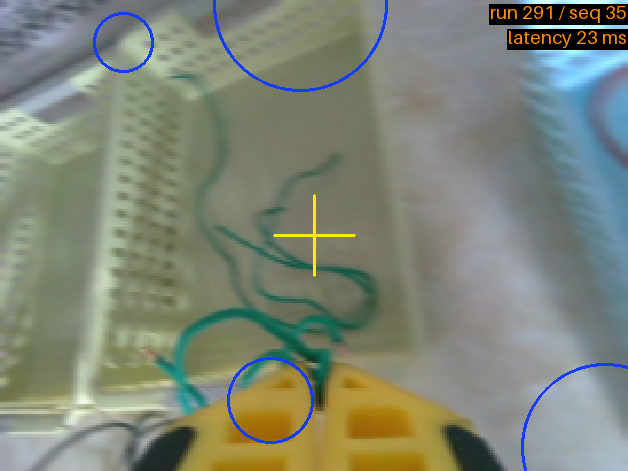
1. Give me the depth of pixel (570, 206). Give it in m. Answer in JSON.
{"estimate_m": 0.212}
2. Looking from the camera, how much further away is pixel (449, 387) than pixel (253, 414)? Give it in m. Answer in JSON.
{"estimate_m": 0.159}
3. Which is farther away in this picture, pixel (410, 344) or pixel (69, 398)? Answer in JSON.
{"estimate": "pixel (69, 398)"}
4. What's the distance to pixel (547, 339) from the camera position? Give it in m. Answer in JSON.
{"estimate_m": 0.216}
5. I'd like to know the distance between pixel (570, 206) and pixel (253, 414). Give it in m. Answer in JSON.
{"estimate_m": 0.215}
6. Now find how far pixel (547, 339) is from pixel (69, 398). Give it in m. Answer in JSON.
{"estimate_m": 0.390}
